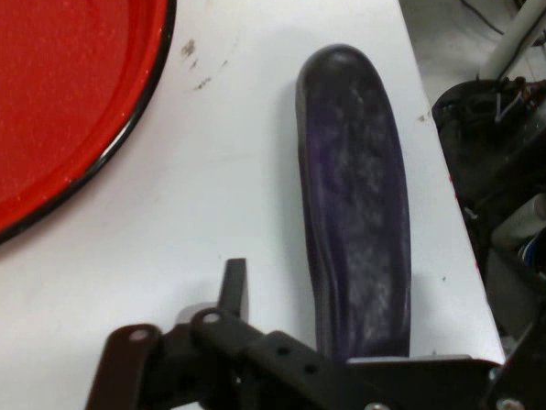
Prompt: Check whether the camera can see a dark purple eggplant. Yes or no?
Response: Yes

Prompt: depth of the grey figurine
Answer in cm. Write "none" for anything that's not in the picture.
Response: none

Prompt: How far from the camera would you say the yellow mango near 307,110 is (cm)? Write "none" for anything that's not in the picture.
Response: none

